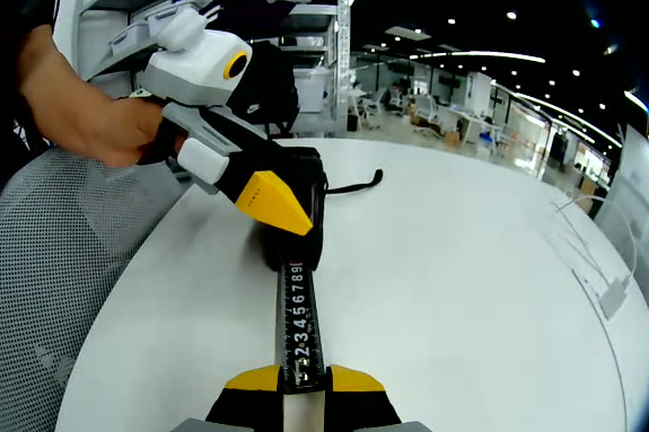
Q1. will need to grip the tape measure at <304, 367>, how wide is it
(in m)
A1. 0.021 m

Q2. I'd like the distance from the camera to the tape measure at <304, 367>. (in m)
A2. 0.113 m

